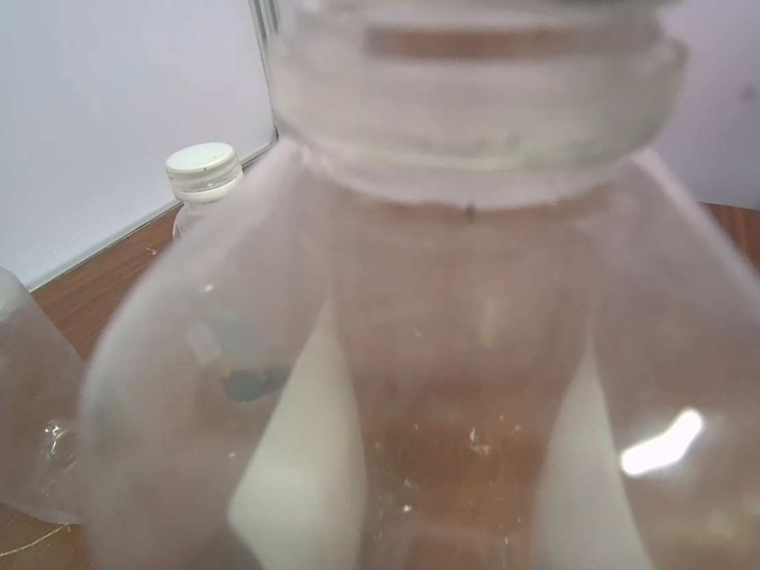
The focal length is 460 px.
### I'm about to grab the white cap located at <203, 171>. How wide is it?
That'd be about 39 mm.

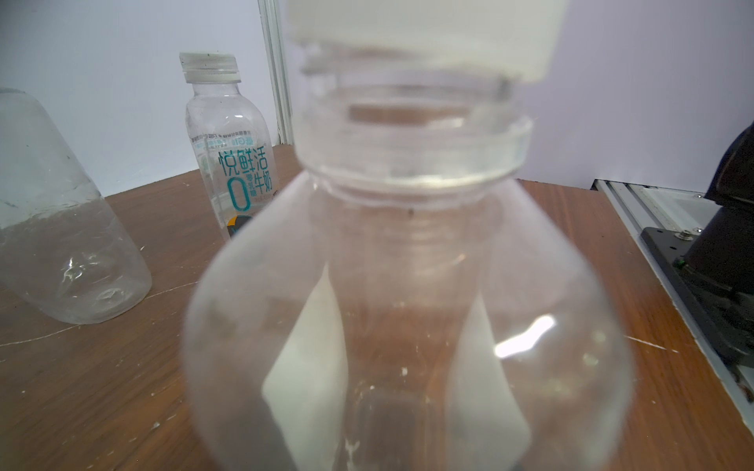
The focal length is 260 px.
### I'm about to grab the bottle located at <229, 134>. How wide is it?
That'd be about 63 mm.

